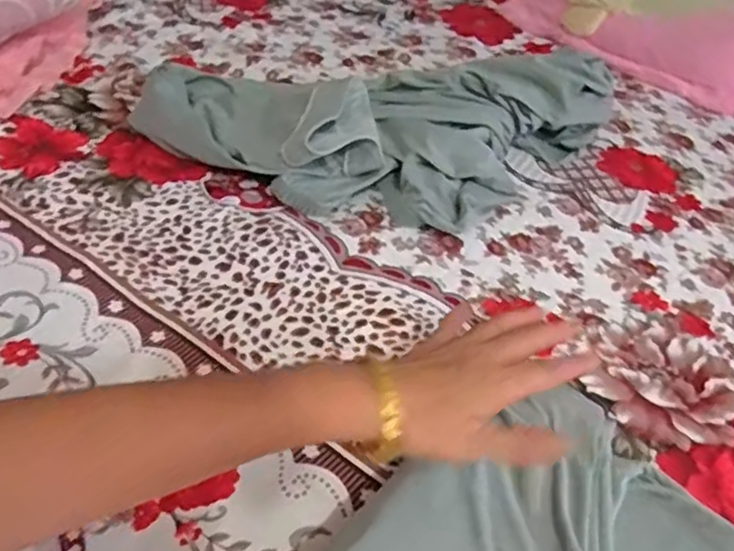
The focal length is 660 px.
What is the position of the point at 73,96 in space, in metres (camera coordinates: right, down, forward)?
(-0.306, -0.186, 0.691)

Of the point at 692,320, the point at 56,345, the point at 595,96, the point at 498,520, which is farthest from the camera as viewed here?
the point at 595,96

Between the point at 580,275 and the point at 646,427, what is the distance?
0.153 meters

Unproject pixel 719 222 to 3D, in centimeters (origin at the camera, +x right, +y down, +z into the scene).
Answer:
(34.6, -5.2, 65.1)

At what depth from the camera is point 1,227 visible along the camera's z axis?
55.0 centimetres

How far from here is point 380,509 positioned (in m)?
0.372

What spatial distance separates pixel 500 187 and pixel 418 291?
13.9 centimetres

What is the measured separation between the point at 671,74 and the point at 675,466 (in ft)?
1.815

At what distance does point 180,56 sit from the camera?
0.760 m

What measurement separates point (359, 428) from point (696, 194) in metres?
0.510

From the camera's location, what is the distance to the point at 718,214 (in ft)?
2.164

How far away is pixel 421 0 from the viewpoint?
0.933 m

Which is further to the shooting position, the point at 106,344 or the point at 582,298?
the point at 582,298

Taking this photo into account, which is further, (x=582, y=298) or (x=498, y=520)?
(x=582, y=298)

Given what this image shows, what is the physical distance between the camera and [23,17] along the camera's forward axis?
664mm

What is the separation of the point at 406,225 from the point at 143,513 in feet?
1.075

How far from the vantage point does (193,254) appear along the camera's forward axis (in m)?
0.551

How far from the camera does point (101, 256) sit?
0.542 m

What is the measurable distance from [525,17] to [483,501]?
73.1 centimetres

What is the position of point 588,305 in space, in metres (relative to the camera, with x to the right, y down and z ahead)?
(0.187, 0.026, 0.562)

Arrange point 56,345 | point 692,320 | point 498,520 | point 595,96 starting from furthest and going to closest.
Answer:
point 595,96 → point 692,320 → point 56,345 → point 498,520

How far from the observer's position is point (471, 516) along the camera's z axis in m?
0.374

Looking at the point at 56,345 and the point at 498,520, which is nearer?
the point at 498,520
